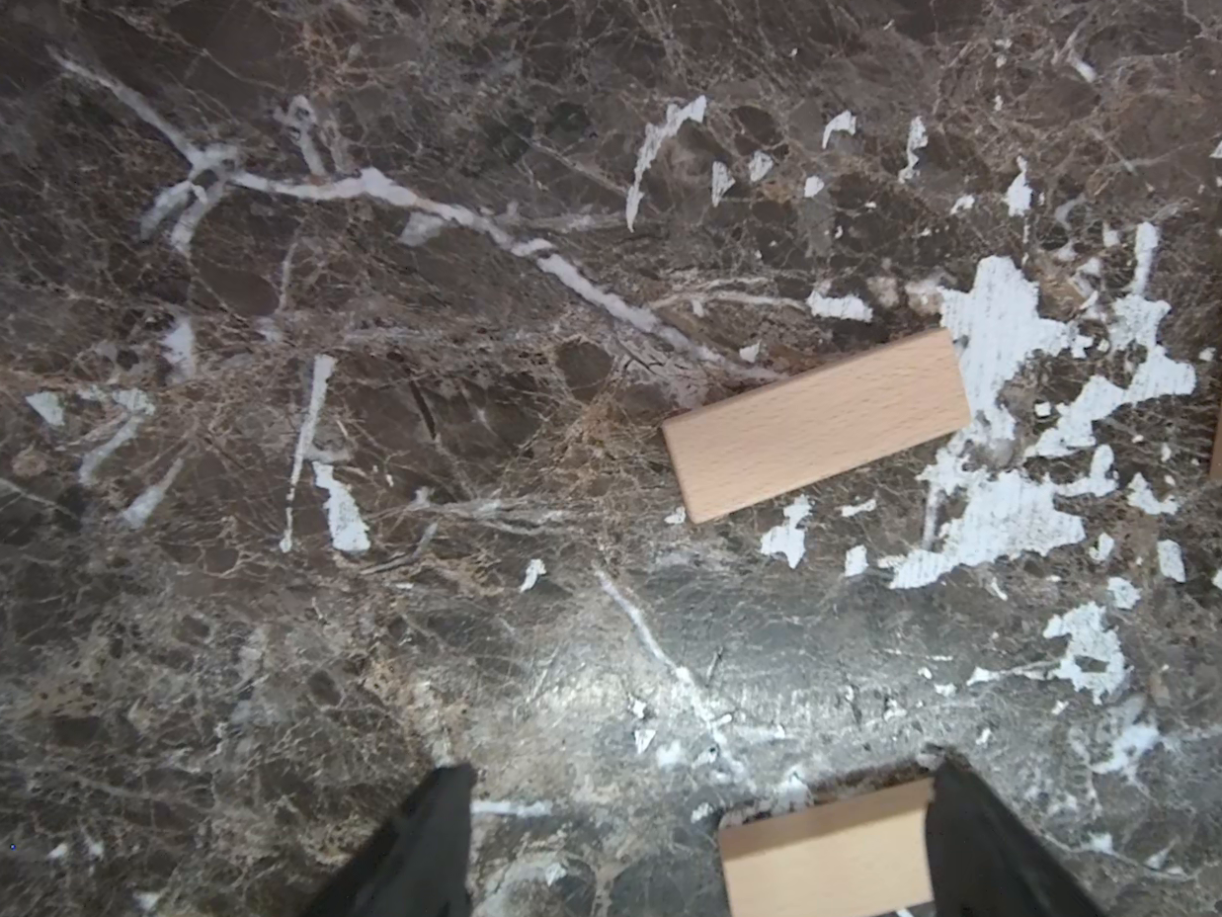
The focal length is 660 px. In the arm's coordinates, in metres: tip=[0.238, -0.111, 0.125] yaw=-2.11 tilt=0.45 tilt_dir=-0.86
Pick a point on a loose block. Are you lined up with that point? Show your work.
Loose block: pixel (828, 876)
Spot straight below the gripper: (647, 586)
Error right in the image ≈ 0.055 m
Error up in the image ≈ -0.085 m
Image right, in the arm's axes = (cos(yaw), sin(yaw)) = (cos(-2.11), sin(-2.11)) = (-0.513, -0.858)
Image up, in the arm's axes = (-sin(yaw), cos(yaw)) = (0.858, -0.513)
Move = error right * image right + error up * image up = 0.055 * (-0.513, -0.858) + (-0.085) * (0.858, -0.513) = (-0.101, -0.004) m
New position = tip + move = (0.238, -0.111) + (-0.101, -0.004) = (0.137, -0.115) m
Length of the move = sqrt((-0.101)^2 + (-0.004)^2) = 0.101 m
Lined up (within 0.02 m)? 0.101 >= 0.02, so no
